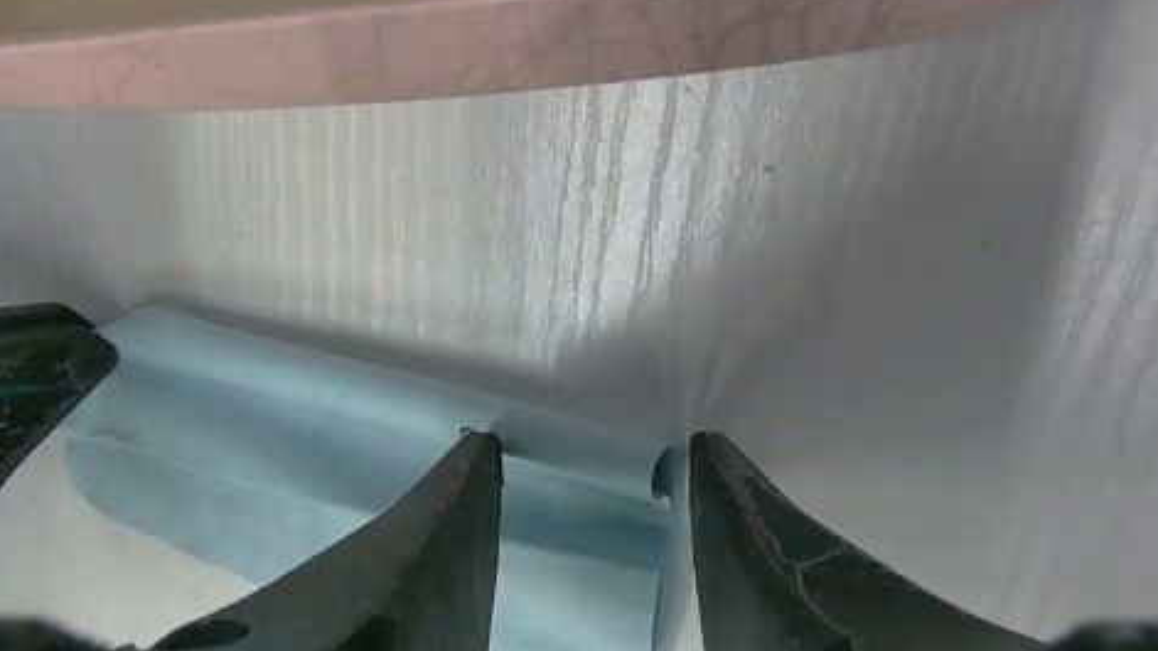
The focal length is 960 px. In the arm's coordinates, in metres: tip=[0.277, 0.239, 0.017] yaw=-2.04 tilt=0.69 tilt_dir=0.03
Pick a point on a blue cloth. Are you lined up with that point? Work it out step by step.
Blue cloth: pixel (244, 448)
Spot straight below the gripper: (608, 437)
Error right in the picture ≈ -0.073 m
Error up in the picture ≈ -0.013 m
Picture right, in the arm's axes = (cos(yaw), sin(yaw)) = (cos(-2.04), sin(-2.04)) = (-0.452, -0.892)
Picture up, in the arm's axes = (-sin(yaw), cos(yaw)) = (0.892, -0.452)
Move = error right · picture right + error up · picture up = -0.073 · (-0.452, -0.892) + (-0.013) · (0.892, -0.452) = (0.021, 0.071) m
Target = tip + move = (0.277, 0.239) + (0.021, 0.071) = (0.298, 0.310) m
Distance to move = √(0.021² + 0.071²) = 0.074 m
Lined up (within 0.02 m)? 0.074 ≥ 0.02, so no
